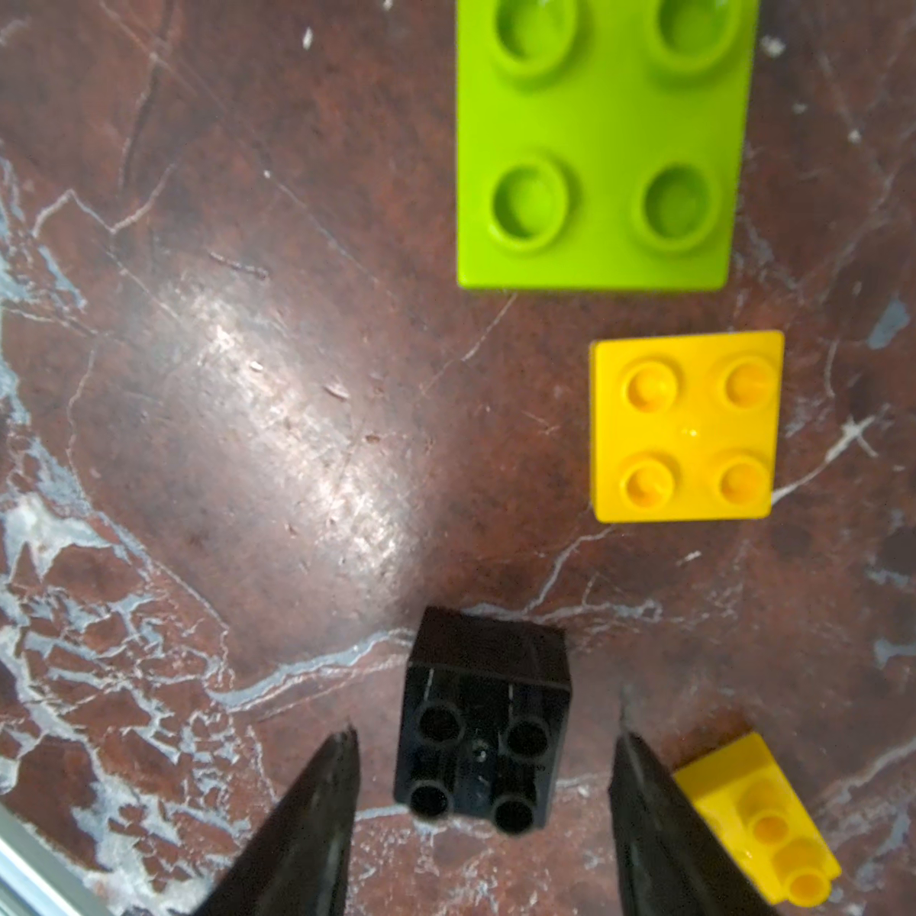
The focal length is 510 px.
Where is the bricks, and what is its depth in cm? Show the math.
Position in the image: (683, 424)
Edges: (591, 429), (778, 425)
Span in the image = sqrt((778 - 591)^2 + (429 - 425)^2) = 187 px
Physical span: about 3.3 cm
Distance from the camera = focal length * physical span / span in the image = 510 * 3.3 / 187 = 9.0 cm
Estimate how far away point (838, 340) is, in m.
0.097
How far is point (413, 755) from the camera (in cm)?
10.0
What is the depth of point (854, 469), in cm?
10.2
